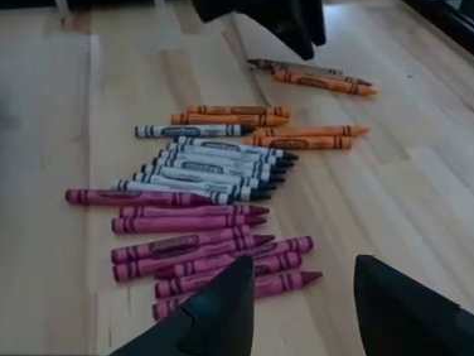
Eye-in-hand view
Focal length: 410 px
- During a left-to-right gripper sweep in the camera's view, is the crayon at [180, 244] reached after or before the gripper's present spot?
- Before
- If the crayon were moved farther out on its current side of the gripper, which way would it go in the image, right or left?
- Left
